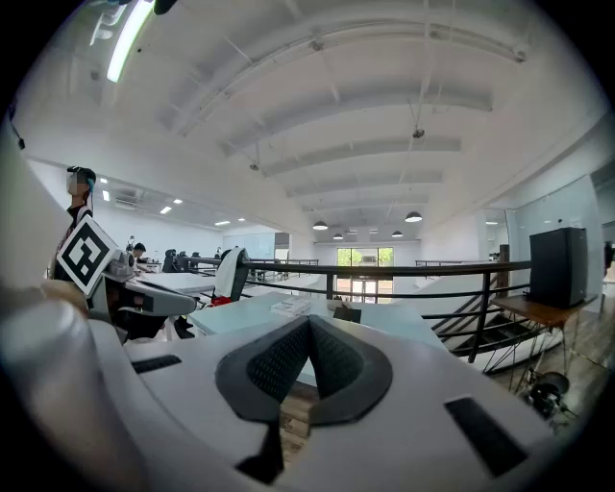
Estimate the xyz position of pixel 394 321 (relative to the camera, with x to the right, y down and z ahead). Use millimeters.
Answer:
(463, 405, 664)

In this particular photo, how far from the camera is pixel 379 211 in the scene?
5930 mm

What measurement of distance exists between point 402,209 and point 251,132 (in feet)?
19.576

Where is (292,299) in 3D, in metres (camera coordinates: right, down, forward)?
(-0.114, 0.390, 1.026)

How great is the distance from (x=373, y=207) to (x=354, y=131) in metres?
3.492

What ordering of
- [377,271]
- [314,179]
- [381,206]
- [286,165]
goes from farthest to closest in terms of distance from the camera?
[381,206] → [314,179] → [286,165] → [377,271]

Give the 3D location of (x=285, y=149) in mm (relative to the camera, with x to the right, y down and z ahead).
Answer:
(-580, -2520, 3354)

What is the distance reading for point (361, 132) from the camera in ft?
8.941

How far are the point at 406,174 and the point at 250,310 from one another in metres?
5.280

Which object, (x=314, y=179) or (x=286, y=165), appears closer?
(x=286, y=165)

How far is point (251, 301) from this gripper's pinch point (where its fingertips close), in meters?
1.090

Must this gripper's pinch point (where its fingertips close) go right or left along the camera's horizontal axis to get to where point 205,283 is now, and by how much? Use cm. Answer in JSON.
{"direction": "left", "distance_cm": 117.3}

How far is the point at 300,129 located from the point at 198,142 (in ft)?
7.758

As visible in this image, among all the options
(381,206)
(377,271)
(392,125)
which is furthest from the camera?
(381,206)

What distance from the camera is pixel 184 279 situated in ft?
5.160

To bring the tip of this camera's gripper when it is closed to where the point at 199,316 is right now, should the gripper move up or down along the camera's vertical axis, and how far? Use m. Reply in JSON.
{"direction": "down", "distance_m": 0.352}

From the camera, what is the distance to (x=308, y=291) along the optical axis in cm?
138.3

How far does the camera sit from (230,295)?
1.311 metres

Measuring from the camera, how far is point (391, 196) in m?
4.925

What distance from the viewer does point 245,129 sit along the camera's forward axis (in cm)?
249.2

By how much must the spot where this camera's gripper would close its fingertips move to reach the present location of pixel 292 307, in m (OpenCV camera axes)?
(-0.090, 0.326, 0.756)

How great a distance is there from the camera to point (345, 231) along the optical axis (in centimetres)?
667.2

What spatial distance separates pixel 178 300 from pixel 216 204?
431.6 cm

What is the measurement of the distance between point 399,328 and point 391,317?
13.8cm

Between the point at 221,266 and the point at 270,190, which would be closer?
the point at 221,266

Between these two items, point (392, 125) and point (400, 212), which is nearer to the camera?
point (392, 125)

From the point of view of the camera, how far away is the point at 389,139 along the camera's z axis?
2.827 metres
